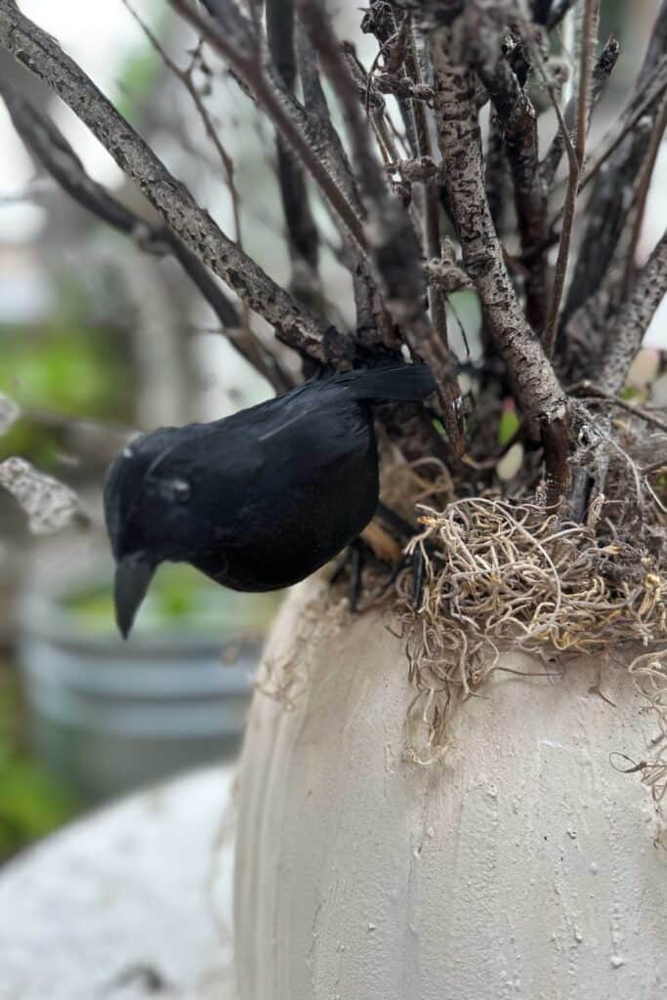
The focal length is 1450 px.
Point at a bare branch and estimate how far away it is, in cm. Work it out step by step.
Pixel: (488, 253)
Endpoints: (436, 33), (560, 485)
Size in the image = sqrt((560 - 436)^2 + (485 - 33)^2) = 469 px
Physical size ≈ 16.0 cm
Depth = focal length * physical size / size in the image = 1450 * 16.0 / 469 = 49.5 cm
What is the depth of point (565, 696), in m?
0.52
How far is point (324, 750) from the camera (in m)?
0.56
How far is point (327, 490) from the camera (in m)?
0.49
